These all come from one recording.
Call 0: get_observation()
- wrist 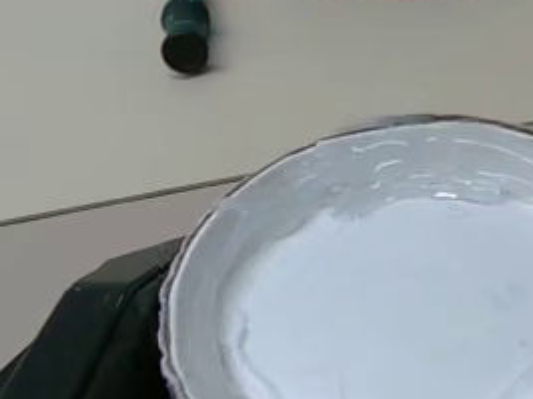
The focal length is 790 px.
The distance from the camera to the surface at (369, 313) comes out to 8cm.
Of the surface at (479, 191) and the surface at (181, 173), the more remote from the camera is the surface at (181, 173).
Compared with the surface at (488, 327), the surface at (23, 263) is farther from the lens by 17cm.
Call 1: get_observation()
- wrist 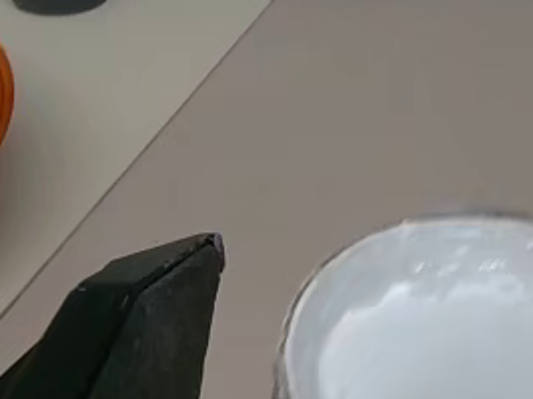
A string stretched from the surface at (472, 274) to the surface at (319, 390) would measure 3cm.
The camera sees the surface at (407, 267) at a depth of 12cm.
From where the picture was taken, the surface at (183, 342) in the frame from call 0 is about 8cm away.
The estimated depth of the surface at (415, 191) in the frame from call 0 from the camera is 9cm.
